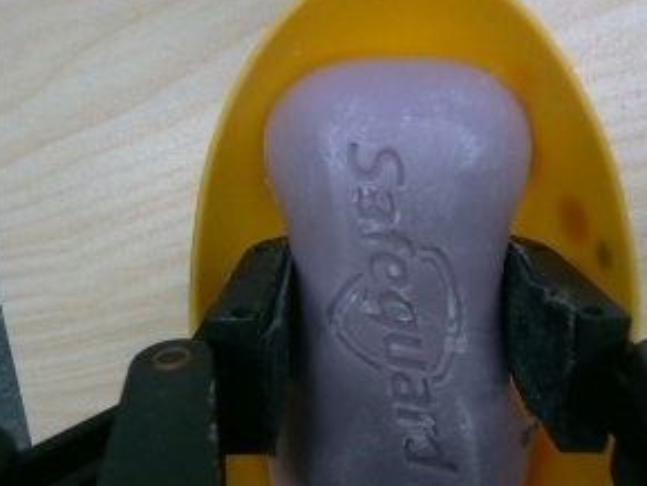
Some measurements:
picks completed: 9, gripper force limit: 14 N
Operator: Find the depth of the lilac soap bar near column 397, row 193. Measure in cm.
Robot: About 7 centimetres.
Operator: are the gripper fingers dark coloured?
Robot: yes, they're black
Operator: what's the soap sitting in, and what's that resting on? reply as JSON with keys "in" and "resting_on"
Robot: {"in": "yellow oval dish", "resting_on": "light wood-grain surface"}
Operator: Check whether the distance from the camera to the point at column 101, row 227 exceeds 40 centimetres. Return a boolean.
Robot: False
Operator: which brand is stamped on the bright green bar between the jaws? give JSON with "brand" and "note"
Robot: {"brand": "Safeguard", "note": "the bar is pale purple, not bright green"}
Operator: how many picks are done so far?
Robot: 9 picks
Operator: How far off is the point at column 52, row 413 from whoever took this picture? Measure in cm.
Robot: About 16 centimetres.
